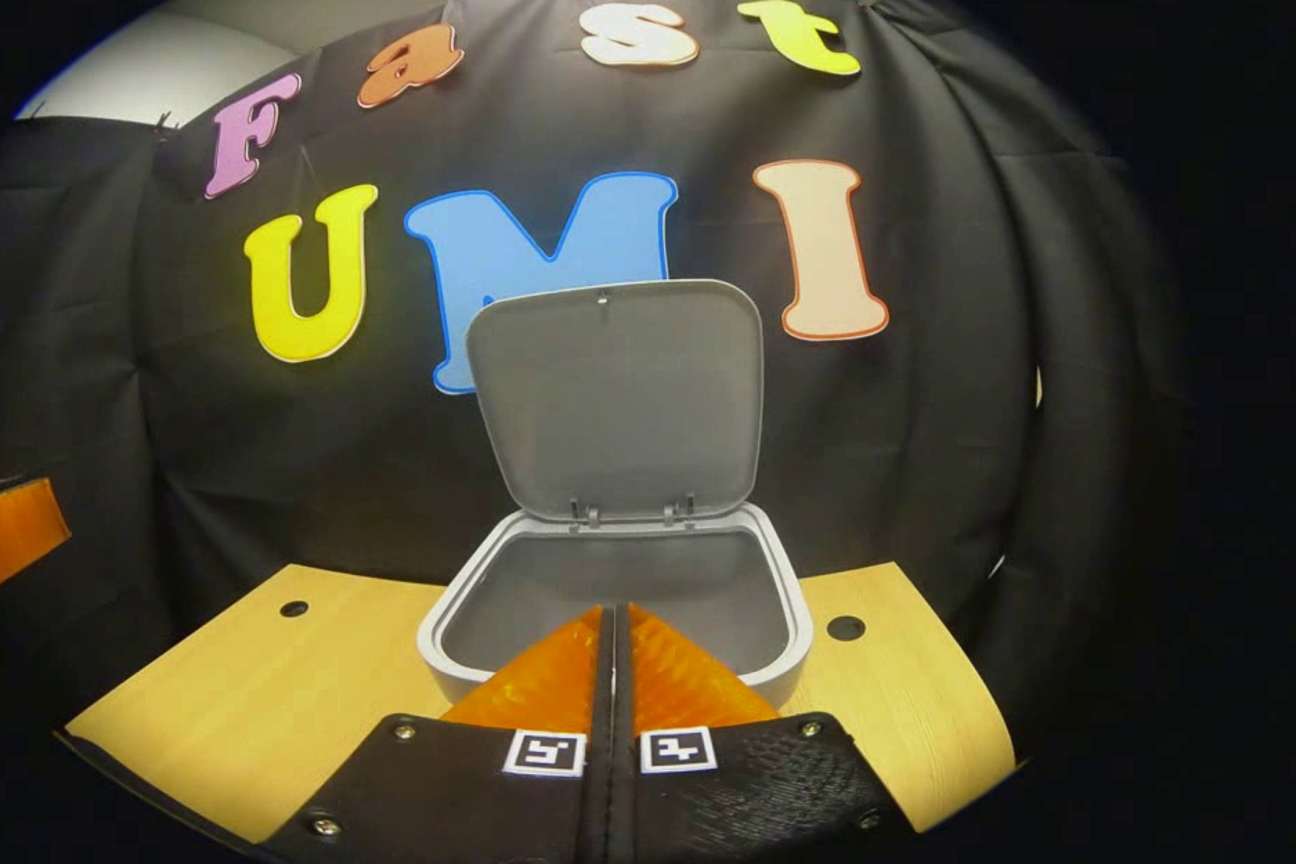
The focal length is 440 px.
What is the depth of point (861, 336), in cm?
52.7
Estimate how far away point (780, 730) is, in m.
0.06
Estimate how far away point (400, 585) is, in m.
0.63
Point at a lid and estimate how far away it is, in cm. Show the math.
Pixel: (616, 367)
Edge pixels: (482, 412), (761, 392)
Apparent span = sqrt((761 - 482)**2 + (412 - 392)**2) = 280 px
Real span ~ 20.1 cm
Depth = focal length * real span / apparent span = 440 * 20.1 / 280 = 31.6 cm
